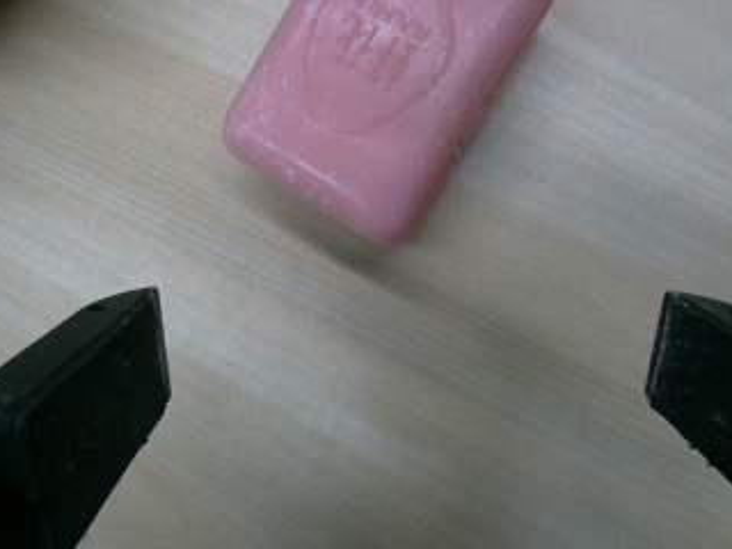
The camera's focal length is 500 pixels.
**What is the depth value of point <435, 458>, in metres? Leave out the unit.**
0.141

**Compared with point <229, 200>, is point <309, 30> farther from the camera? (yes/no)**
no

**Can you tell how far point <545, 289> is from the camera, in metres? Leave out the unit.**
0.136

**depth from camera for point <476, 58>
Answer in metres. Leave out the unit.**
0.112

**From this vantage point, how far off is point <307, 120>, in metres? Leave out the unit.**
0.117

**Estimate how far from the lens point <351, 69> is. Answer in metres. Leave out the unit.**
0.115

